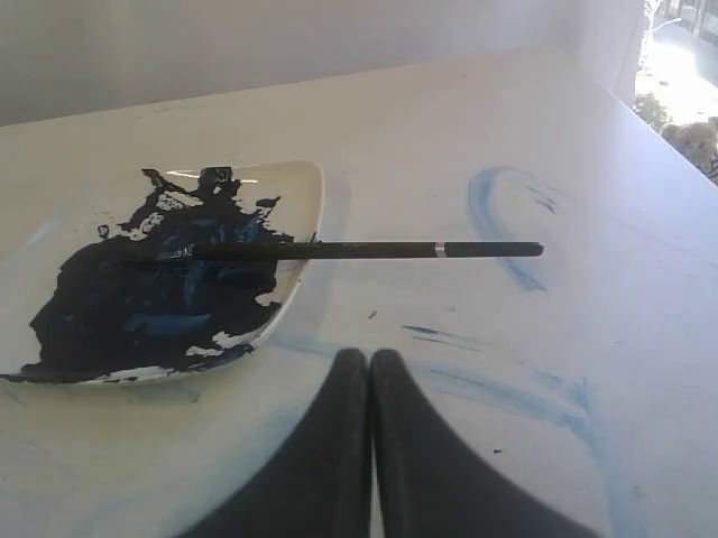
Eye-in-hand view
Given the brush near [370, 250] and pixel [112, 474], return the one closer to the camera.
pixel [112, 474]
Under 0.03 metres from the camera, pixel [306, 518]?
no
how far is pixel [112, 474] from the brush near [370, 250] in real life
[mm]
roughly 191 millimetres
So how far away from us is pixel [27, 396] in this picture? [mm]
roughly 340 millimetres
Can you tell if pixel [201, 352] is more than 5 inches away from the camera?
yes
